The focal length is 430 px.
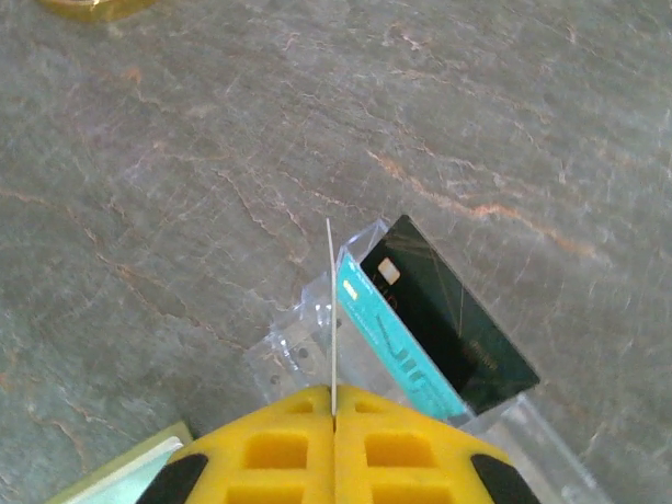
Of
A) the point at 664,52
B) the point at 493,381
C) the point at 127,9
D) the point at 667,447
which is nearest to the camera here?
the point at 493,381

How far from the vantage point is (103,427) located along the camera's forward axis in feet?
0.887

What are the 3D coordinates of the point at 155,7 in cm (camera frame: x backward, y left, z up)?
(-39.5, 16.9, 22.9)

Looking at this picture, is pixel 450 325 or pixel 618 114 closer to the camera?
pixel 450 325

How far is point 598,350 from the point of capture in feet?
0.905

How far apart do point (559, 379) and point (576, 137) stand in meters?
0.187

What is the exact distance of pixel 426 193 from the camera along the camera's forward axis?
319 millimetres

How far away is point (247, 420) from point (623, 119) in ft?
1.250

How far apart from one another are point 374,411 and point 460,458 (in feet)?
0.065

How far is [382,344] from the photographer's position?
0.683 ft

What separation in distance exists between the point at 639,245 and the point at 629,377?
93 mm

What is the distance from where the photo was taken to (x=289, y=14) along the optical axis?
38.6cm

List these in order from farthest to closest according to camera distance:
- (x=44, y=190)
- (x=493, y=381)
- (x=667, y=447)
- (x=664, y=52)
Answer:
1. (x=664, y=52)
2. (x=44, y=190)
3. (x=667, y=447)
4. (x=493, y=381)

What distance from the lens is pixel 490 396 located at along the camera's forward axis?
181 millimetres

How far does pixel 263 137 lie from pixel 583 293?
261 mm

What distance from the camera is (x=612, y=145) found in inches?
12.89

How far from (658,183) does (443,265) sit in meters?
0.241

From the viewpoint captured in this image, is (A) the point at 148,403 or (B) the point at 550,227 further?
(B) the point at 550,227

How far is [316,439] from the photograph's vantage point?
0.225 feet

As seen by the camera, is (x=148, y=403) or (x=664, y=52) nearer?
(x=148, y=403)

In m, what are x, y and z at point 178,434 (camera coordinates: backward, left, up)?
(-0.264, 0.097, -0.112)

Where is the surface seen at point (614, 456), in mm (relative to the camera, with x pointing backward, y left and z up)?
(-254, -166, -122)

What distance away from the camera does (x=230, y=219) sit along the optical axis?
317 millimetres
